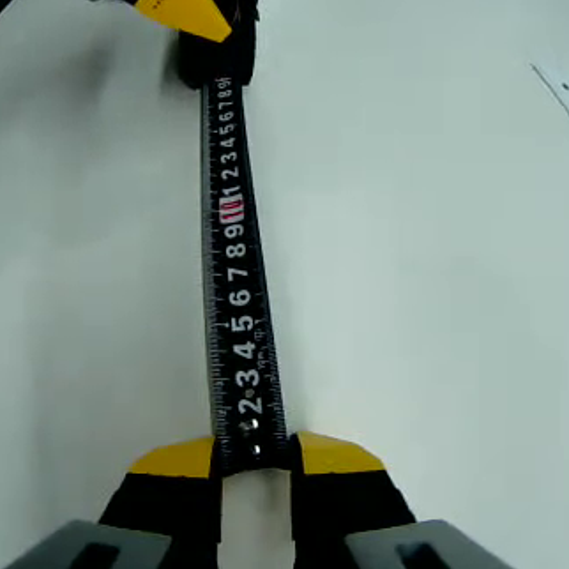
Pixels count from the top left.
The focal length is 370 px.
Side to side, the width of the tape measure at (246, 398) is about 2.3 cm.
